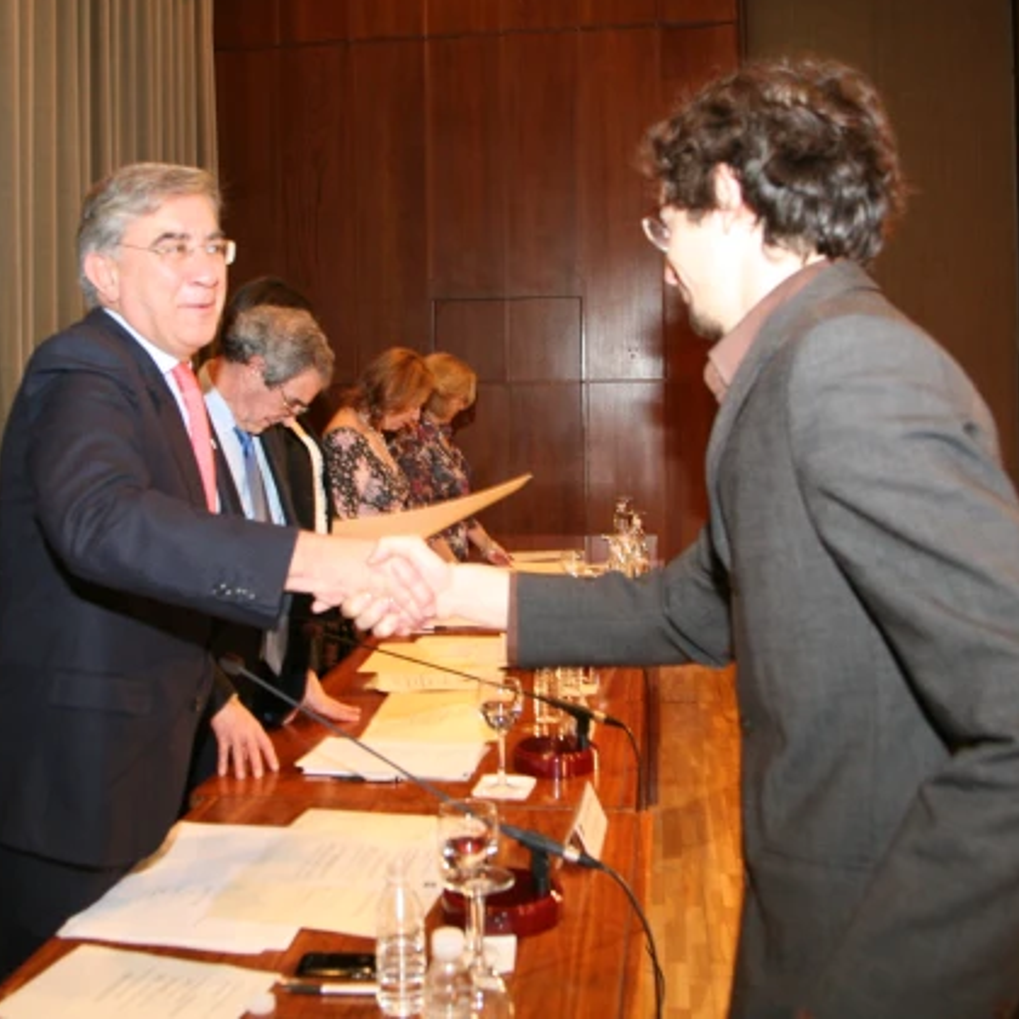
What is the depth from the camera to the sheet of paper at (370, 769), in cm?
236.7
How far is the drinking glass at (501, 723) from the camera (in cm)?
222.8
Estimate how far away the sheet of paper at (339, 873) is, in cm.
181.5
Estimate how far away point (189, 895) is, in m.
1.729
